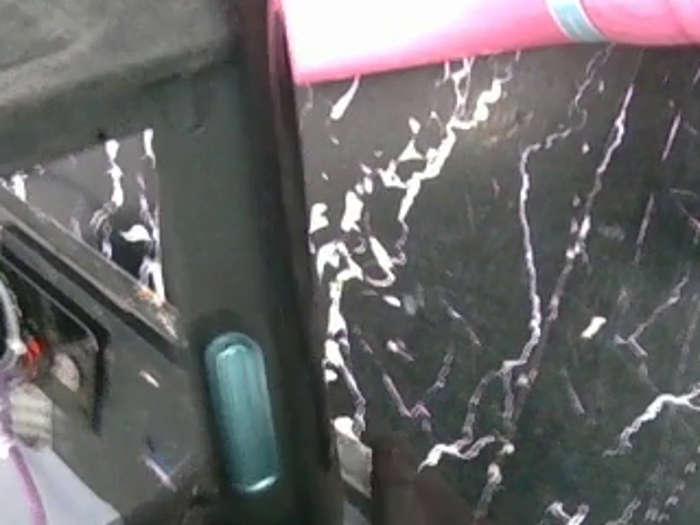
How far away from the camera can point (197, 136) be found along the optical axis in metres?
0.086

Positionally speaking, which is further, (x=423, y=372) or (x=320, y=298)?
(x=320, y=298)

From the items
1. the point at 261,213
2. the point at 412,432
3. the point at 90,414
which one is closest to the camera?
the point at 261,213

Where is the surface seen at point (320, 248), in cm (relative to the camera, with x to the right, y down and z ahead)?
(-1.1, -0.5, 32.8)

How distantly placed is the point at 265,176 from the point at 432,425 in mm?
230

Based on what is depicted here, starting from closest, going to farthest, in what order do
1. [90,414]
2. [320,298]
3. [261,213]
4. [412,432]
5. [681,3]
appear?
[261,213]
[681,3]
[412,432]
[320,298]
[90,414]

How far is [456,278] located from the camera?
11.27 inches

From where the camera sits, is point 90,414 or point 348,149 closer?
point 348,149

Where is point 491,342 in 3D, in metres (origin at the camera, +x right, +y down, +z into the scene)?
(0.046, 0.026, 0.282)

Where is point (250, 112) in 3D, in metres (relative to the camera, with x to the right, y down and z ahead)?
(-0.010, -0.015, 0.086)

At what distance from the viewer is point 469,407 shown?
292mm

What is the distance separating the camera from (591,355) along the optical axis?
25.7 cm

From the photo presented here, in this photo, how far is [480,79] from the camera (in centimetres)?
26.8

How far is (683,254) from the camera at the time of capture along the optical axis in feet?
0.765

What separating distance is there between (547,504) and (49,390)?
34.0 centimetres

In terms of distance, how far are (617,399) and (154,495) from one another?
0.180 m

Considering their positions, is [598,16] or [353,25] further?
[353,25]

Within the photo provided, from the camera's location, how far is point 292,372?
9.8cm

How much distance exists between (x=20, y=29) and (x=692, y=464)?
8.69 inches

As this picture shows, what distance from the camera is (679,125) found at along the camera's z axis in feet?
0.750

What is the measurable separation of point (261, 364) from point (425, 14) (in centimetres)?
16.7

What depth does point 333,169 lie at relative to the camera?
316 mm

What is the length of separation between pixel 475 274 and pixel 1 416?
41.5 centimetres
